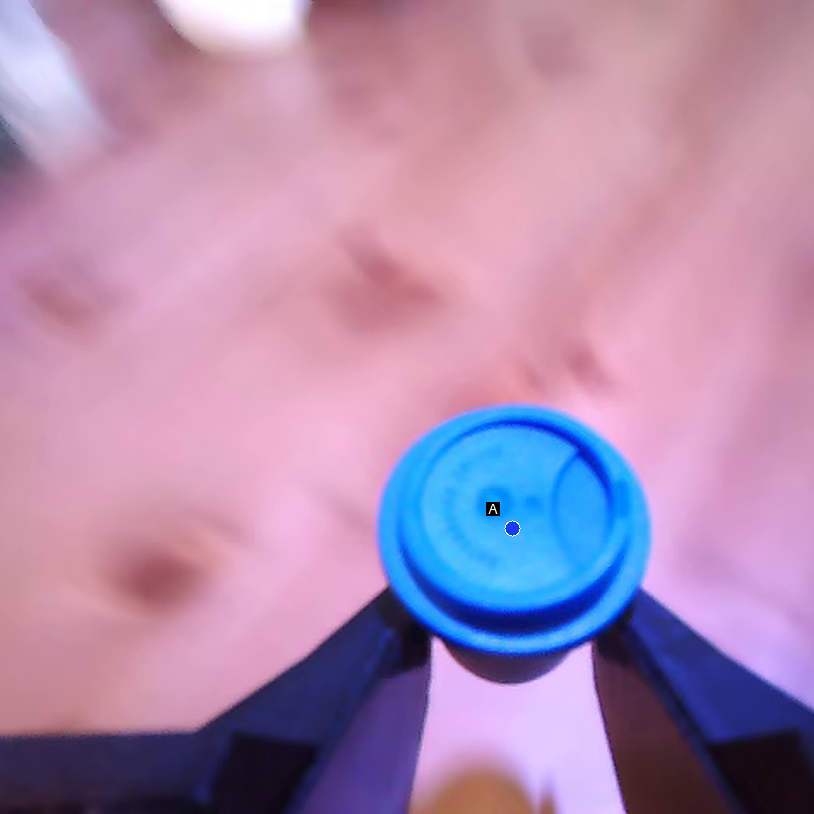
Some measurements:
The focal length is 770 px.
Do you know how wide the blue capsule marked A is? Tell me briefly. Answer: Around 35 mm across.
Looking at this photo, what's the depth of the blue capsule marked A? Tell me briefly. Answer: The blue capsule marked A sits about 95 mm away.
